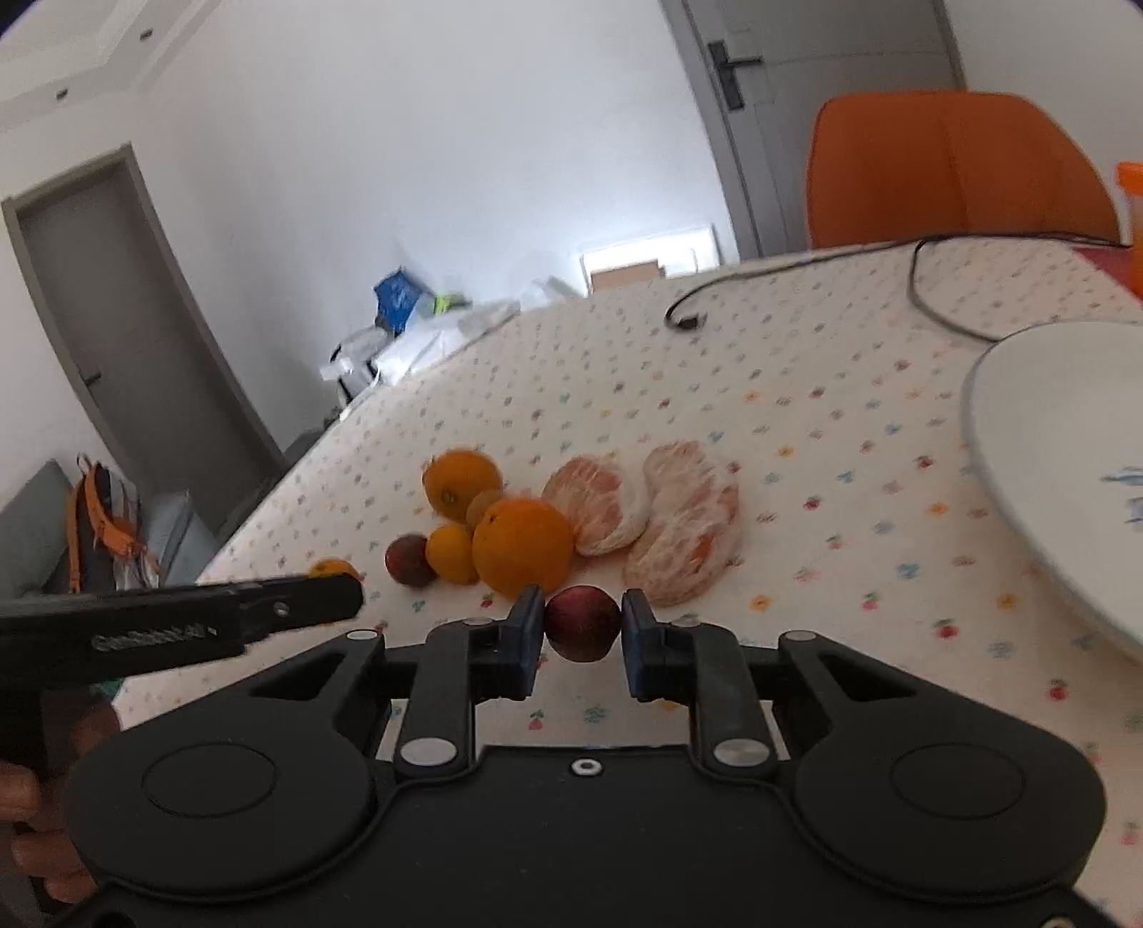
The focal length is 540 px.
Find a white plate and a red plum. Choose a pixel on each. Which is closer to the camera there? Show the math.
White plate: at (1035, 457), depth: about 15.6 cm
Red plum: at (583, 623), depth: about 12.4 cm
Compare the depths: 12.4 < 15.6
Closer to the camera: red plum
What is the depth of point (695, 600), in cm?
18.8
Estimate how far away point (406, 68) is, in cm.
141.1
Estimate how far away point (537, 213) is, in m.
1.682
